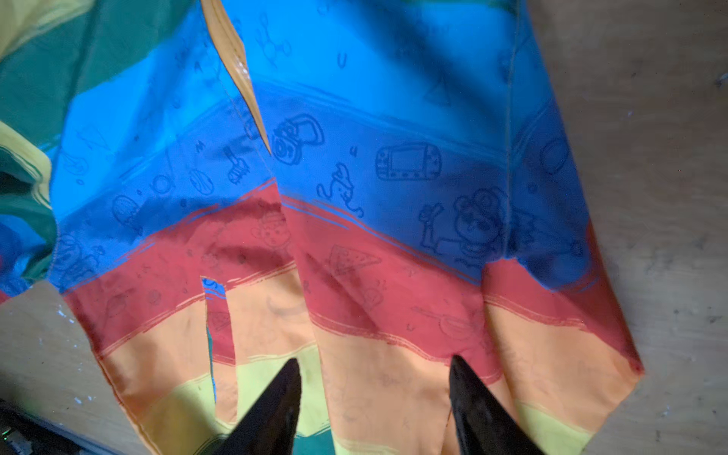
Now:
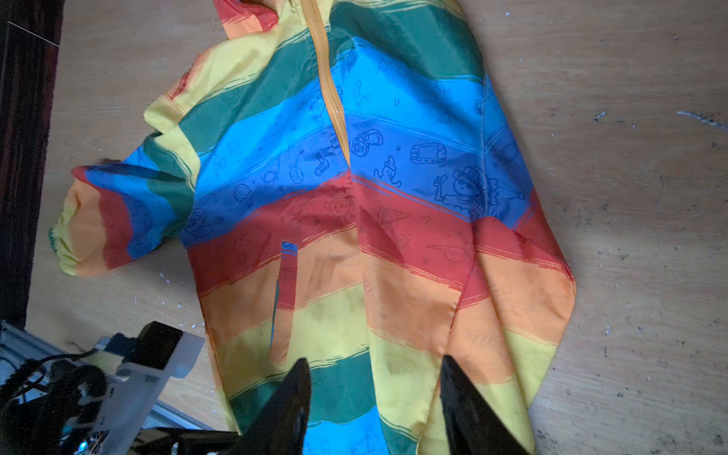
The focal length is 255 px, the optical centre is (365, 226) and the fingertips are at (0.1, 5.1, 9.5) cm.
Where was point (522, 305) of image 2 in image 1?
[550, 382]
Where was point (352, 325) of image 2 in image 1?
[313, 397]
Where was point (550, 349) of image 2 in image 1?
[585, 436]
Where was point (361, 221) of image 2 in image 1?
[304, 272]
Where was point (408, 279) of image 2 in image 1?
[384, 354]
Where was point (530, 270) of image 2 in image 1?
[568, 338]
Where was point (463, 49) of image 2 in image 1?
out of view
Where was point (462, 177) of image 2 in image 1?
[471, 210]
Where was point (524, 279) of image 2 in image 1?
[558, 349]
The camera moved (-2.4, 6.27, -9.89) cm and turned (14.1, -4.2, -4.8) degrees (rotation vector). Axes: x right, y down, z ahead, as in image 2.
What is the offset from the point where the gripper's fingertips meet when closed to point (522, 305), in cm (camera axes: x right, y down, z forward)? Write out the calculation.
Same point in image 1: (550, 382)
Lens distortion: small
With the camera's turn undone = (550, 382) rotated by (-14.1, 4.2, 4.8) degrees = (609, 525)
Shift in y = 525 − 305 = 220 px
Pixels from centre = 525 − 226 = 299 px
Depth = (focal length × move down − pixels from centre × move ahead) ÷ shift = (255 × 6.27 − 299 × (-9.89)) ÷ 220 = (1598.85 − (-2957.11)) ÷ 220 = 4555.96 ÷ 220 = 20.7 cm
Right of the camera ≈ 12.7 cm
Down from the camera ≈ 6.0 cm
Offset = (right, down, depth) − fingertips = (12.7, 6.0, 20.7) − (0.1, 5.1, 9.5) = (12.6, 0.9, 11.2) cm
Is that point where the fingertips would close? no
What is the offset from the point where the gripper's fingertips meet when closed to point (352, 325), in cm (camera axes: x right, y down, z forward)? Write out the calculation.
Same point in image 1: (313, 397)
Lens distortion: small
With the camera's turn undone = (313, 397) rotated by (-14.1, 4.2, 4.8) degrees = (302, 498)
Shift in y = 498 − 325 = 173 px
Pixels from centre = 498 − 226 = 272 px
Depth = (focal length × move down − pixels from centre × move ahead) ÷ shift = (255 × 6.27 − 272 × (-9.89)) ÷ 173 = (1598.85 − (-2690.08)) ÷ 173 = 4288.93 ÷ 173 = 24.8 cm
Right of the camera ≈ -1.3 cm
Down from the camera ≈ 9.1 cm
Offset = (right, down, depth) − fingertips = (-1.3, 9.1, 24.8) − (0.1, 5.1, 9.5) = (-1.4, 4.0, 15.3) cm
Is that point where the fingertips would close? no
